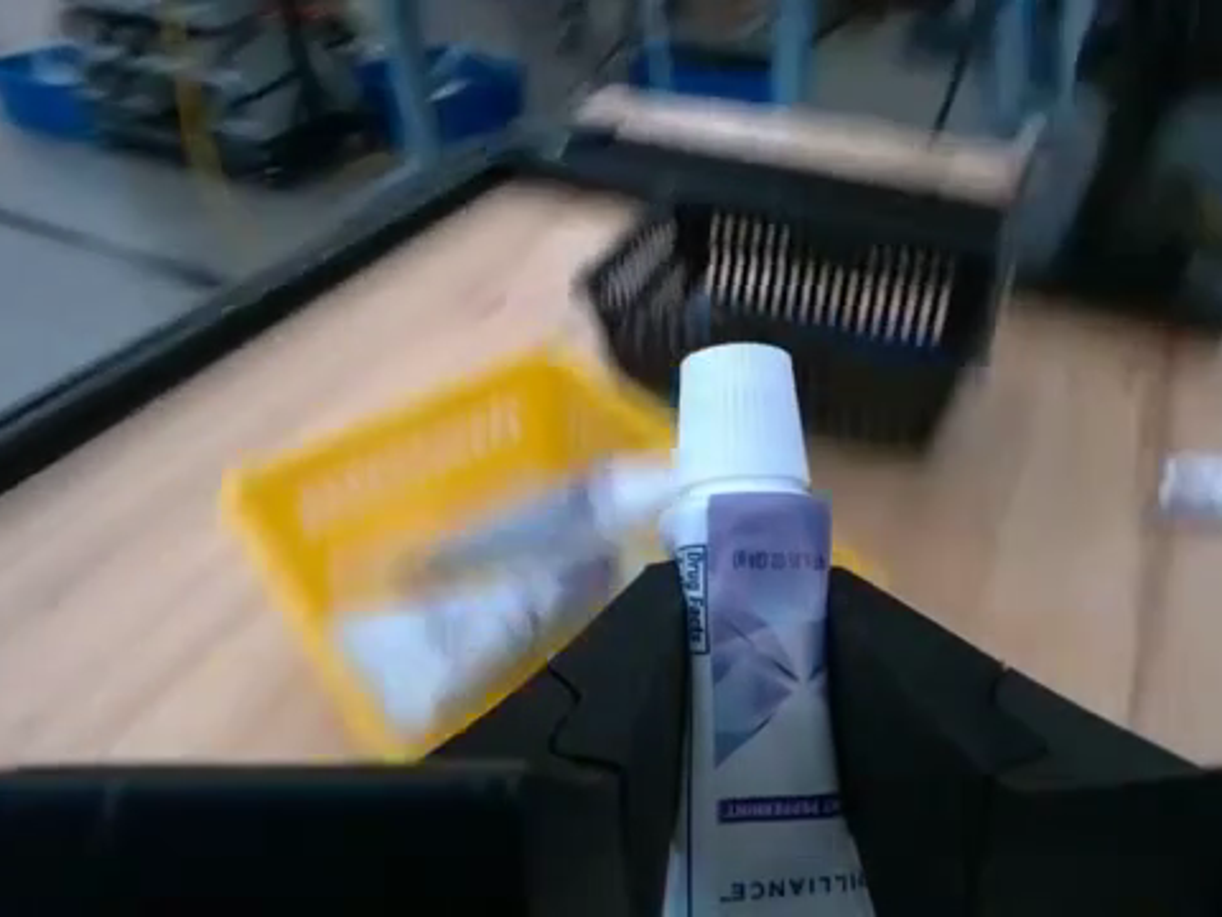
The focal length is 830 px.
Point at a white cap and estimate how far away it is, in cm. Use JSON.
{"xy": [742, 419], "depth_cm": 10.5}
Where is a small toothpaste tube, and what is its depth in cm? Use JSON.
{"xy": [744, 648], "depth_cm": 8.8}
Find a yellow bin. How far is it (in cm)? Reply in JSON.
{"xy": [454, 533], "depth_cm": 23.3}
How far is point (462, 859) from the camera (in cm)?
3.6
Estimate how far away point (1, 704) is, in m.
0.239
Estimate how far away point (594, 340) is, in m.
0.384
